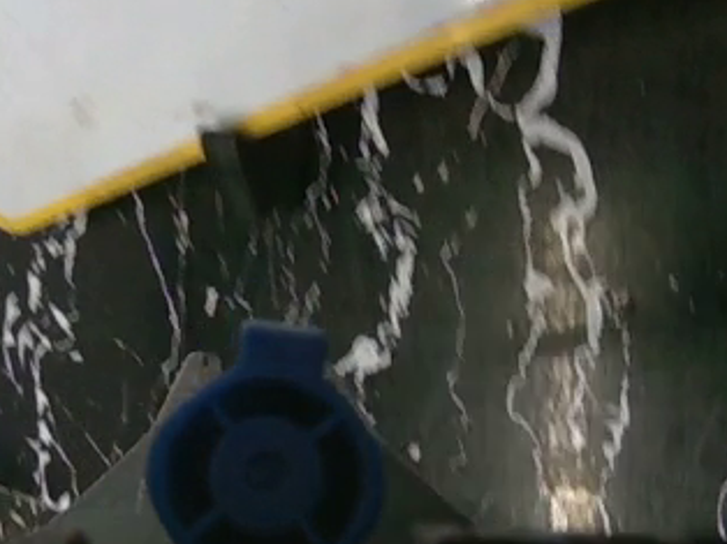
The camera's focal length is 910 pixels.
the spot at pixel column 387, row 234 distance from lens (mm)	257
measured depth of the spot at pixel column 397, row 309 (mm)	257
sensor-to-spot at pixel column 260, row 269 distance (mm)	285
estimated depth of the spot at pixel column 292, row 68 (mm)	223
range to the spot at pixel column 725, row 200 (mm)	206
